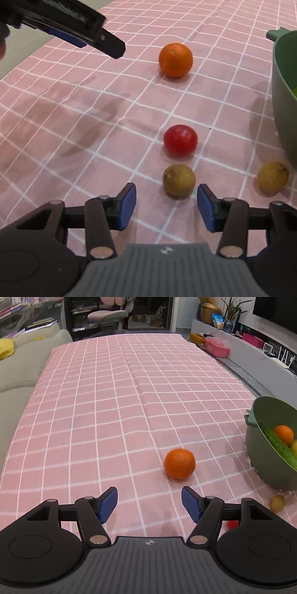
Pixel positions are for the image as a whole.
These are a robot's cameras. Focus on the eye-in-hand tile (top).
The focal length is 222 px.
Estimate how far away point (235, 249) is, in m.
0.06
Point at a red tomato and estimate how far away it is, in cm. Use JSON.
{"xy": [180, 140], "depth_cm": 18.7}
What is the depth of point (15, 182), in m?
0.19
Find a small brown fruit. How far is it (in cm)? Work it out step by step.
Location: (179, 181)
Edge pixels: (162, 181), (195, 181)
Apparent size = 195 - 162 = 33 px
Physical size ≈ 2.6 cm
Depth = focal length × physical size / apparent size = 222 × 2.6 / 33 = 17.5 cm
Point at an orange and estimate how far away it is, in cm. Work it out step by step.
Location: (175, 60)
Edge pixels: (158, 61), (193, 61)
Apparent size = 193 - 158 = 35 px
Physical size ≈ 4.2 cm
Depth = focal length × physical size / apparent size = 222 × 4.2 / 35 = 26.6 cm
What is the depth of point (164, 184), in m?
0.17
